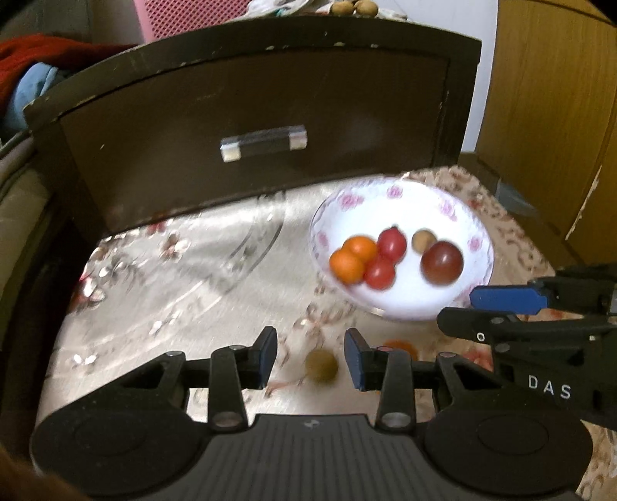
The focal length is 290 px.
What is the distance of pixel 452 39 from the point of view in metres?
0.216

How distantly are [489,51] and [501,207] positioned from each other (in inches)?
25.84

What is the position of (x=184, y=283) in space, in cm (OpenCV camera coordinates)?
(-12.6, 1.7, 26.9)

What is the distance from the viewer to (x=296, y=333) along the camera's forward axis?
23.5 cm

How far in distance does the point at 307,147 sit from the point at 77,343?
326mm

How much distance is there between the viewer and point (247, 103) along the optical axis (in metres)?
0.247

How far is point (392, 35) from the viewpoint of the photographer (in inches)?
8.35

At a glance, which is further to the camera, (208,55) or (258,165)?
(258,165)

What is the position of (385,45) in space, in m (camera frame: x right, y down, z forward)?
(0.077, -0.226, 0.221)

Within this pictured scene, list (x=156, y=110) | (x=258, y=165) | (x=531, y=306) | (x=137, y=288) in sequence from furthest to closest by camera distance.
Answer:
(x=258, y=165)
(x=137, y=288)
(x=156, y=110)
(x=531, y=306)

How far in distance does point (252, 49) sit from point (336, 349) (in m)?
0.277

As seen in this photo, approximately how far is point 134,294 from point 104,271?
0.217 feet

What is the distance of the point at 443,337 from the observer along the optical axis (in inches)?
8.69

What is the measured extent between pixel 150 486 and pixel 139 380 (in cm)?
4.5

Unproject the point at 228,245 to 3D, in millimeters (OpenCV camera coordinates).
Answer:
(-87, -23, 297)

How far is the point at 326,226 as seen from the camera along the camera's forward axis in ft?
0.914

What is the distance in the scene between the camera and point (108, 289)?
0.263 metres

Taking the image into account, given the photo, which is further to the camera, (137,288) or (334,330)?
(137,288)

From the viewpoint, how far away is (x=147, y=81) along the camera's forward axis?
0.198 m

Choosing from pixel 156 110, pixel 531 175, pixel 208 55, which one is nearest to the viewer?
pixel 208 55

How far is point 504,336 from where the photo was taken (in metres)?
0.105

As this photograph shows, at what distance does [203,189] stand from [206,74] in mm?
133
